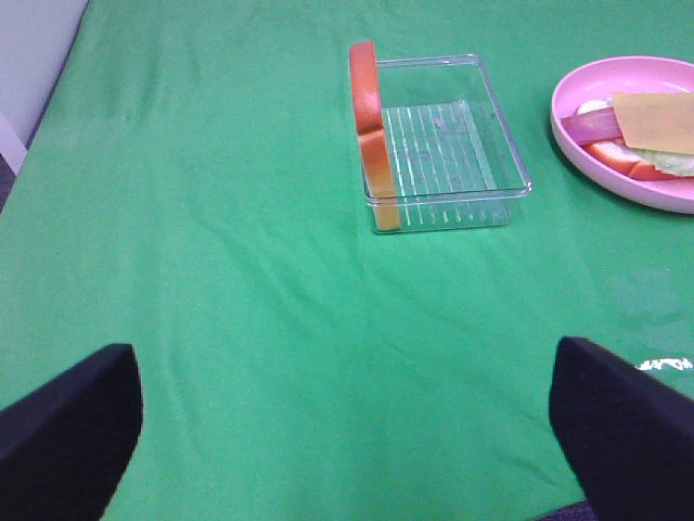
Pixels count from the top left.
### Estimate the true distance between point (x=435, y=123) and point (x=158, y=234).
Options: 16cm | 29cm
29cm

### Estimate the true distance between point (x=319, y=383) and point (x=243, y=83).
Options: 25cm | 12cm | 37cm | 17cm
37cm

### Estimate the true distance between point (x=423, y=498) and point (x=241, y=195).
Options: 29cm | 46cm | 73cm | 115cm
29cm

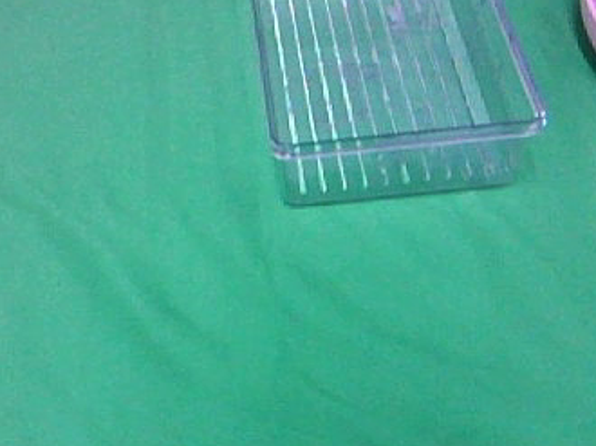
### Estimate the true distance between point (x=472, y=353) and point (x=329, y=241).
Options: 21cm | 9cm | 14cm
9cm

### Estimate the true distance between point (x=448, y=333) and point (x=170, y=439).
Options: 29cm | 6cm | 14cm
14cm

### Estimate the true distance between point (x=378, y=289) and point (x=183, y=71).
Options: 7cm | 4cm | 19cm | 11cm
19cm

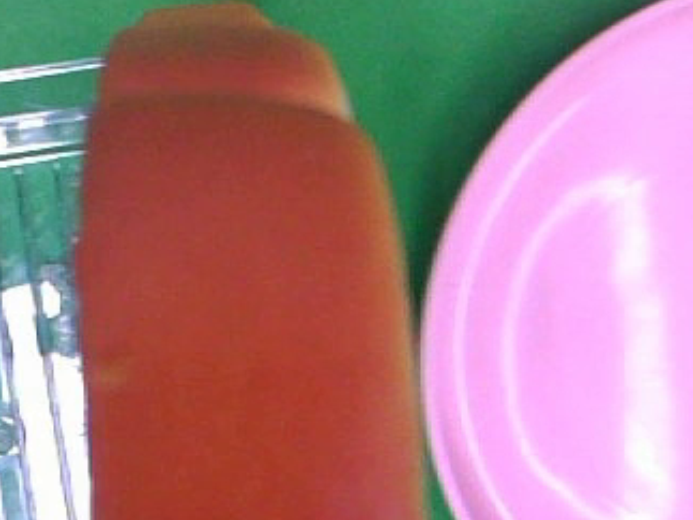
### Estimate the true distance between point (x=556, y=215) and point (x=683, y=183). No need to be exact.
4cm

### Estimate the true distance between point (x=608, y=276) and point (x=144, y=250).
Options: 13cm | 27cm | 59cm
27cm

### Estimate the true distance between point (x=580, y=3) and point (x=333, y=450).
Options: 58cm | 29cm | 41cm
29cm

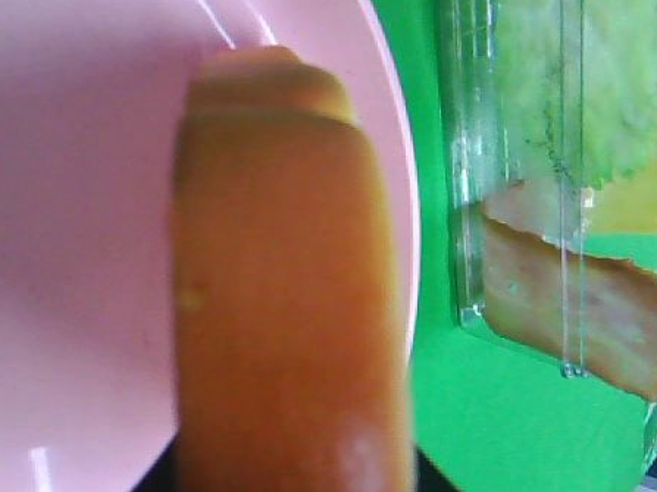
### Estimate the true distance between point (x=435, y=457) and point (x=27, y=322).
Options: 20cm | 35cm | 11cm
20cm

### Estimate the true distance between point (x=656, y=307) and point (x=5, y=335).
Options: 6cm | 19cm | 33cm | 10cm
19cm

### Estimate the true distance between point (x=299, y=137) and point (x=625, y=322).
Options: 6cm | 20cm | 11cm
20cm

